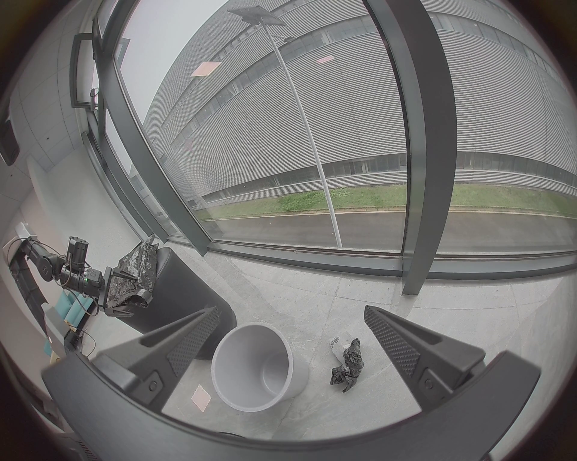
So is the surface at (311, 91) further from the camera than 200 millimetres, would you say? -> yes
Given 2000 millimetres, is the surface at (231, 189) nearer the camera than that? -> yes
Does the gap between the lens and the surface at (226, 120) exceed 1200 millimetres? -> no
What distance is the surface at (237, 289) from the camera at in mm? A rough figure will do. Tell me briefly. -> Its depth is about 835 millimetres.
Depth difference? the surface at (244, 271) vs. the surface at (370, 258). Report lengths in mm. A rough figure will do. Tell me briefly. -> Something like 311 millimetres.
